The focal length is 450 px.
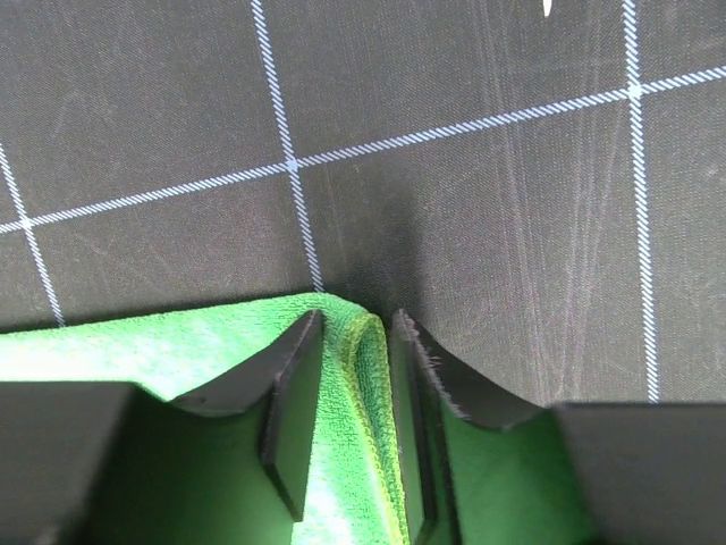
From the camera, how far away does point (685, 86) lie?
125 millimetres

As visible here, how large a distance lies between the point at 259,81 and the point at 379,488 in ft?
0.467

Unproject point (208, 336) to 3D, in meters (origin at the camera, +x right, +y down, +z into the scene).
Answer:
(-0.056, 0.023, 0.158)

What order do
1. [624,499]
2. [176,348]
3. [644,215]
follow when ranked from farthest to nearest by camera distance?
[176,348], [644,215], [624,499]

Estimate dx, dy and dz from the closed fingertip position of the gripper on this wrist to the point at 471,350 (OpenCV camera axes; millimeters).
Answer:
(39, 9, 2)

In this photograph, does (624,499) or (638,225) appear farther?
(638,225)

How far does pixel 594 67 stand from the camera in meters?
0.127

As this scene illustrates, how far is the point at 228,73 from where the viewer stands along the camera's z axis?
0.140 metres

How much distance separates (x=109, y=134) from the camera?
150 mm

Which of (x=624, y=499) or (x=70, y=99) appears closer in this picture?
(x=624, y=499)

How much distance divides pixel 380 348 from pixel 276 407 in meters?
0.082

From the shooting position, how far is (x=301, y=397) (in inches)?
3.78

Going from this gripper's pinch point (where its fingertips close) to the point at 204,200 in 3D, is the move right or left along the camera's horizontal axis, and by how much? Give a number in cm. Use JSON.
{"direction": "left", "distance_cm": 5.2}

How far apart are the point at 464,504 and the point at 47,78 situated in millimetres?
178

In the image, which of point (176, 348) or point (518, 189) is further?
point (176, 348)

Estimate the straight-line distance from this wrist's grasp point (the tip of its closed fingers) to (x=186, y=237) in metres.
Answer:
0.067

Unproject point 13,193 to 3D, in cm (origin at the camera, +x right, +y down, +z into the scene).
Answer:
(-12.8, -2.8, 16.0)

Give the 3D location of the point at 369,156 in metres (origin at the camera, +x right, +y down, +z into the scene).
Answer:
(0.001, -0.037, 0.141)

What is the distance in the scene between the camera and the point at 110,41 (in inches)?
5.62

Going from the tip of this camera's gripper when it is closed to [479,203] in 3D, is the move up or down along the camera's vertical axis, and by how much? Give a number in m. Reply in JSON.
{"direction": "up", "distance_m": 0.039}

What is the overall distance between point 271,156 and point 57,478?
0.126 m

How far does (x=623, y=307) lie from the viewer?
0.463ft

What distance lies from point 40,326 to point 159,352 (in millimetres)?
54

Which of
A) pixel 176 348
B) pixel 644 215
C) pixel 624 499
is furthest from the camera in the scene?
pixel 176 348

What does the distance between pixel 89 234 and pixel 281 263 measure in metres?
0.073

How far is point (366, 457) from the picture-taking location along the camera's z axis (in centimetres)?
15.3

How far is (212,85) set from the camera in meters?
0.142
